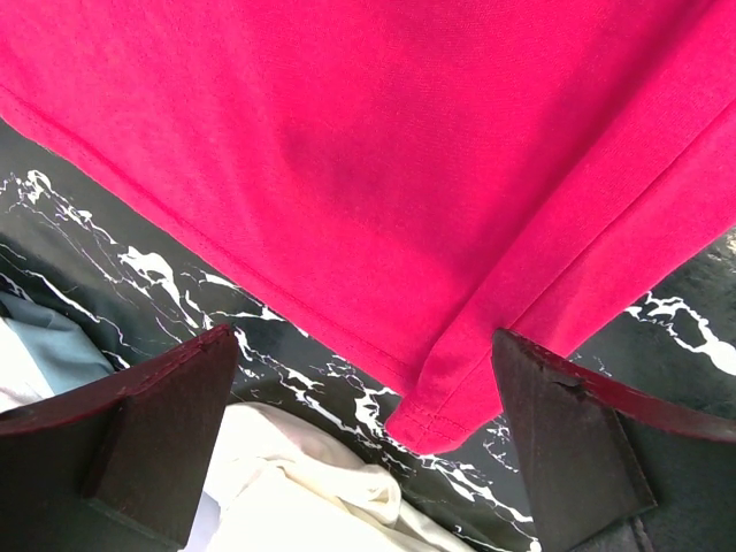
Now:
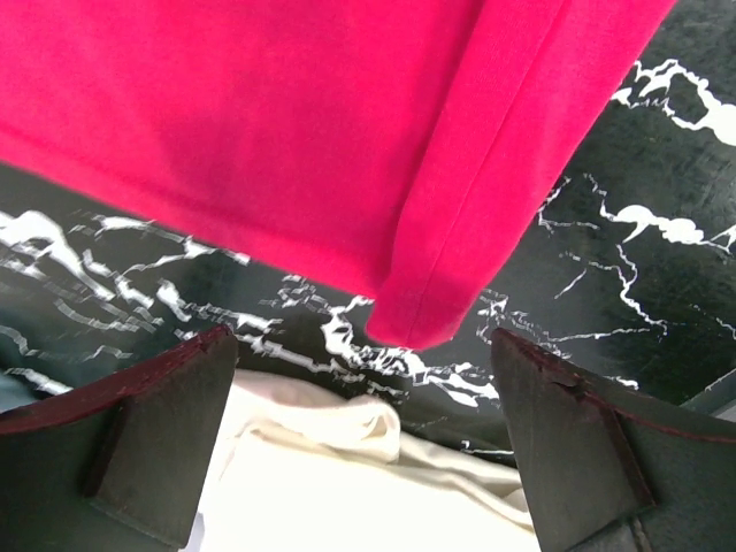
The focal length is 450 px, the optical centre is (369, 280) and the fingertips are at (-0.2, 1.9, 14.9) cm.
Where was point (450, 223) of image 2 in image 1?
[470, 367]
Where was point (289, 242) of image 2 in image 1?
[342, 334]
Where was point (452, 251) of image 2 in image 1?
[468, 387]
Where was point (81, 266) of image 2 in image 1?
[180, 299]
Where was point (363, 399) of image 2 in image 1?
[375, 468]
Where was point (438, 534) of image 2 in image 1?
out of view
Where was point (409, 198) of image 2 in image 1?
[445, 334]
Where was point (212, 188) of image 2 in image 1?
[292, 281]
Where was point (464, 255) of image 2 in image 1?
[478, 392]
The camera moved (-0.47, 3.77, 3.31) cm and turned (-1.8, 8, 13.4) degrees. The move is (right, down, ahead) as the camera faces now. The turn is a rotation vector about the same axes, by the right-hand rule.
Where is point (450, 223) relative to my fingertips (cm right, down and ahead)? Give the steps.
Match in image 1: (470, 367)
Lens distortion: small
With the camera's turn undone = (470, 367) rotated by (1.8, -8, -13.4) degrees = (421, 333)
Parallax in y = 333 - 223 = 110 px
Pixels from centre = 333 - 280 = 53 px
Depth = (focal length × move down - pixels from centre × move ahead) / parallax = (450 × 3.77 - 53 × 3.31) / 110 = (1696.5 - 175.43) / 110 = 1521.07 / 110 = 13.8 cm
Right of the camera = (x - centre x) × depth / focal length = (450 - 369) × 13.8 / 450 = 2.5 cm
Down from the camera = (y - centre y) × depth / focal length = (223 - 280) × 13.8 / 450 = -1.7 cm
From the fingertips = (right, down, depth) - fingertips = (2.5, -1.7, 13.8) - (-0.2, 1.9, 14.9) = (2.7, -3.6, -1.1) cm
Between the fingers? no
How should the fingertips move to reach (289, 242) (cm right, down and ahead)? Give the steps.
Match in image 1: (342, 334)
Lens distortion: small
With the camera's turn undone = (342, 334) rotated by (1.8, -8, -13.4) degrees = (291, 333)
Parallax in y = 333 - 242 = 91 px
Pixels from centre = 333 - 280 = 53 px
Depth = (focal length × move down - pixels from centre × move ahead) / parallax = (450 × 3.77 - 53 × 3.31) / 91 = (1696.5 - 175.43) / 91 = 1521.07 / 91 = 16.7 cm
Right of the camera = (x - centre x) × depth / focal length = (289 - 369) × 16.7 / 450 = -3.0 cm
Down from the camera = (y - centre y) × depth / focal length = (242 - 280) × 16.7 / 450 = -1.4 cm
From the fingertips = (right, down, depth) - fingertips = (-3.0, -1.4, 16.7) - (-0.2, 1.9, 14.9) = (-2.8, -3.3, 1.8) cm
Between the fingers? no
